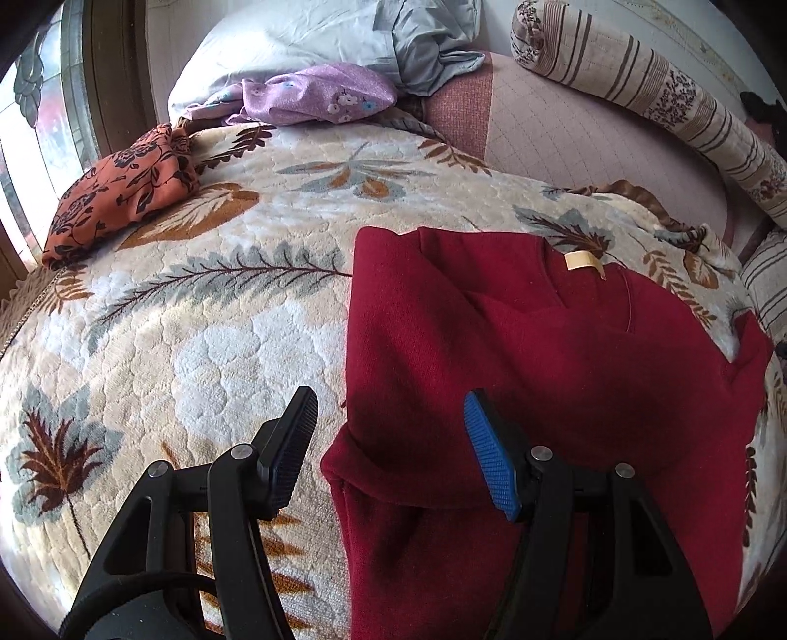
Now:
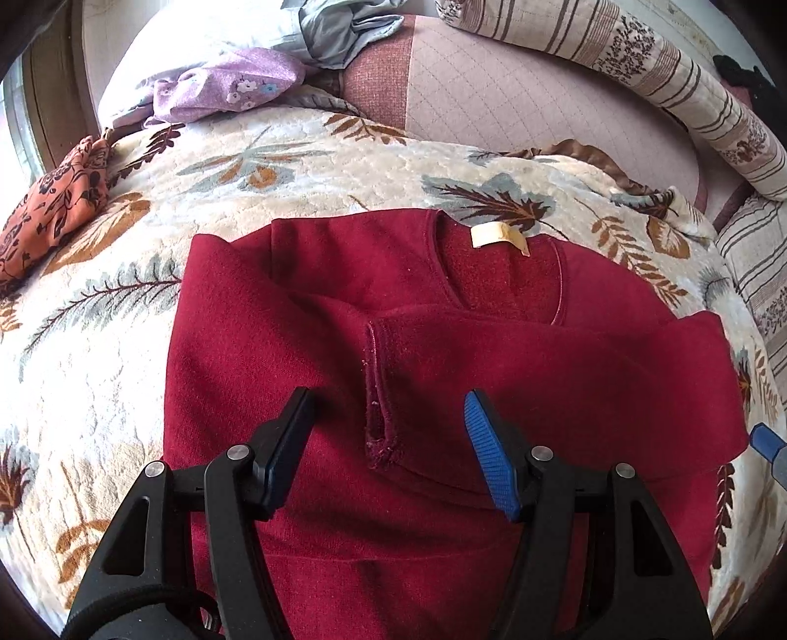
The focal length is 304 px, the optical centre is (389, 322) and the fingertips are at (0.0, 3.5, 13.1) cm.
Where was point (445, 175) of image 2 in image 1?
[530, 207]
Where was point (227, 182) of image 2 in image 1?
[339, 188]
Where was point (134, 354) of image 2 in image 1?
[274, 333]
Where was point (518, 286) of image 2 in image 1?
[601, 303]
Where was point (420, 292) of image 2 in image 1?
[542, 300]
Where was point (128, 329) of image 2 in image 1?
[261, 309]
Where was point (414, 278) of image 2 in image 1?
[535, 289]
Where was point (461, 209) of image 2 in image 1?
[549, 238]
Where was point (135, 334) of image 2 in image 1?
[272, 314]
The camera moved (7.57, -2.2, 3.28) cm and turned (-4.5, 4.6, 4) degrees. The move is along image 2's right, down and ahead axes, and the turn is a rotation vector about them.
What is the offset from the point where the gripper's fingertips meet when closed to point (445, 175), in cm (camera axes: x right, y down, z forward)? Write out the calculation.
Match in image 1: (530, 207)
Lens distortion: too large to triangulate
Depth by eye ≈ 28.8 cm
Right of the camera ≈ 5.8 cm
Down from the camera ≈ -15.4 cm
From the fingertips = (right, down, depth) - fingertips = (5.8, -15.4, 28.8) - (0.0, 3.5, 13.1) = (5.8, -18.9, 15.7) cm
Between the fingers? no
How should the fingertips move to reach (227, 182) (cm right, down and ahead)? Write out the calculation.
Match in image 1: (339, 188)
Lens distortion: too large to triangulate
Depth by eye ≈ 24.9 cm
Right of the camera ≈ -16.2 cm
Down from the camera ≈ -13.9 cm
From the fingertips = (right, down, depth) - fingertips = (-16.2, -13.9, 24.9) - (0.0, 3.5, 13.1) = (-16.2, -17.4, 11.8) cm
Between the fingers? no
